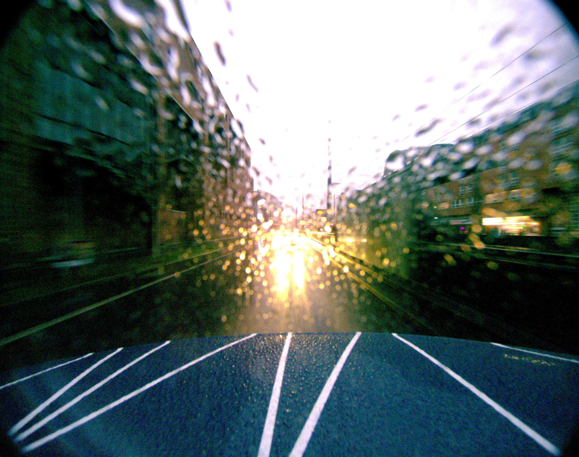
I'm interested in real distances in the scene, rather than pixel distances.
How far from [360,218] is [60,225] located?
557 inches

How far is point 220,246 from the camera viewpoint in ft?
64.8

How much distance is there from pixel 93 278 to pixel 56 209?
577 cm

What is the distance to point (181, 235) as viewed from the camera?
20603mm

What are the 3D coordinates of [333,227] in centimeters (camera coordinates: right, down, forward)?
(291, -21, 1366)

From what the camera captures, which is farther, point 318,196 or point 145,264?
point 318,196

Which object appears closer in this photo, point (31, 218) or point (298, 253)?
point (31, 218)

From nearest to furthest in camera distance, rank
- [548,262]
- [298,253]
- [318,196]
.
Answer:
1. [548,262]
2. [298,253]
3. [318,196]

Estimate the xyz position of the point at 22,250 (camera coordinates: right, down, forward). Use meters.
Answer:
(-10.34, 0.77, 7.85)

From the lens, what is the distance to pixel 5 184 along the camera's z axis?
7339mm

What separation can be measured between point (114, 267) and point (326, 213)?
15.3 metres

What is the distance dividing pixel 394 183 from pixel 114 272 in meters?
75.5

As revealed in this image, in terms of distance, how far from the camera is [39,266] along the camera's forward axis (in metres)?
8.77

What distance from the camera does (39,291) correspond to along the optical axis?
574cm

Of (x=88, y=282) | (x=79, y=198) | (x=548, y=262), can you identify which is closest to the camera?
(x=88, y=282)

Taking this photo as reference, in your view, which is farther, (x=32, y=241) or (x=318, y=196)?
(x=318, y=196)

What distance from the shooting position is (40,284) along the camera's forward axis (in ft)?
20.6

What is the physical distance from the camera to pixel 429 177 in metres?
5.36

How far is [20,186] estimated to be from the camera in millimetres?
7734

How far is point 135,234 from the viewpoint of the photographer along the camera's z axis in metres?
14.7

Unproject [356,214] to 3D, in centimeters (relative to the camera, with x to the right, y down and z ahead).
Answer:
(267, -66, 822)

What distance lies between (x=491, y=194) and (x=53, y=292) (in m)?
52.6

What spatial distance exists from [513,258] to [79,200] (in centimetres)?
2290
